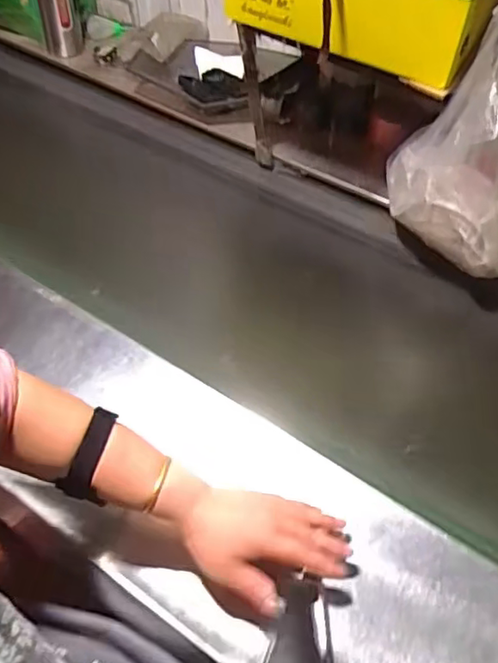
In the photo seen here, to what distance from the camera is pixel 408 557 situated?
2.038ft

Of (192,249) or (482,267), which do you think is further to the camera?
(192,249)

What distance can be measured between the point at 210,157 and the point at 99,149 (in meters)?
0.223

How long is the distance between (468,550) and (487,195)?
0.449 metres

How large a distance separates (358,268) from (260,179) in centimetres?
26.7

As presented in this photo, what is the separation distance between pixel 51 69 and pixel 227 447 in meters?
0.969

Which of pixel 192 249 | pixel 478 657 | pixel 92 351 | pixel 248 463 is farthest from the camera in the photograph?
pixel 192 249

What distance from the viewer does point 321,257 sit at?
0.963 m

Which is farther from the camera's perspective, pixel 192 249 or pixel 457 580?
pixel 192 249

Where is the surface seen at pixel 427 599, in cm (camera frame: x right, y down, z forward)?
(17.4, 26.1, 60.0)

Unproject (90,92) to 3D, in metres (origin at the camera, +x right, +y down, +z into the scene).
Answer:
(-0.324, -0.490, 1.215)

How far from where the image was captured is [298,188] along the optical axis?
3.427 feet

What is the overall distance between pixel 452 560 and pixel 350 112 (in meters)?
0.829

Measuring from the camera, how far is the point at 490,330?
2.828 feet

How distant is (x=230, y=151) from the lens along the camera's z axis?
1112mm

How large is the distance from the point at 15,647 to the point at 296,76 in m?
1.032

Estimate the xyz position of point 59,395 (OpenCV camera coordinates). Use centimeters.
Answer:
(-17.0, 5.7, 55.3)

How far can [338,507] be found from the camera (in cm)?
64.9

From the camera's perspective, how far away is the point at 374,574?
0.613m

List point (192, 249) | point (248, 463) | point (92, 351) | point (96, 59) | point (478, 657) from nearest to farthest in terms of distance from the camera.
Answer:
point (478, 657)
point (248, 463)
point (92, 351)
point (192, 249)
point (96, 59)

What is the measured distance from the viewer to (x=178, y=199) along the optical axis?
107.4 centimetres

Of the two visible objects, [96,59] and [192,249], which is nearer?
[192,249]

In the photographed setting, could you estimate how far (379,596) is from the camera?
0.603 m
